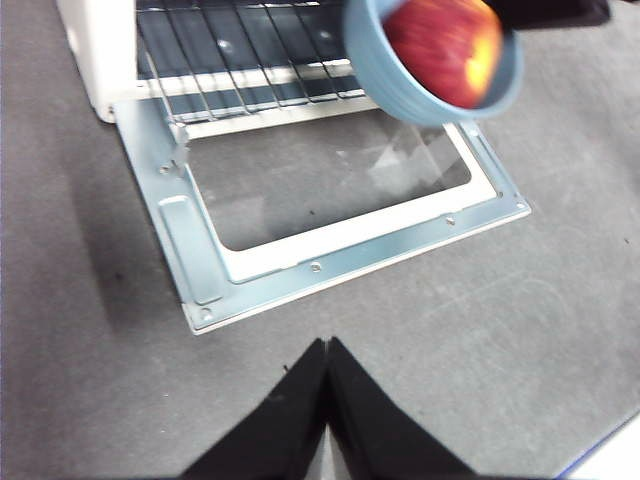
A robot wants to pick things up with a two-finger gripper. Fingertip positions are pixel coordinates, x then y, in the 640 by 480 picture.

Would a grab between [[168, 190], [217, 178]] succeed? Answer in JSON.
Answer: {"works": false, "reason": "misses"}

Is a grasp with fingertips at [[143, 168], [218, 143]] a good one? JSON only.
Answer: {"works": true}

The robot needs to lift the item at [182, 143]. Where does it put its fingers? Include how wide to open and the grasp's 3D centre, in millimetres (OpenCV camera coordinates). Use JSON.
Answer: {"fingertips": [[160, 157], [201, 149]], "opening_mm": 27, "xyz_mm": [-96, -57, 297]}

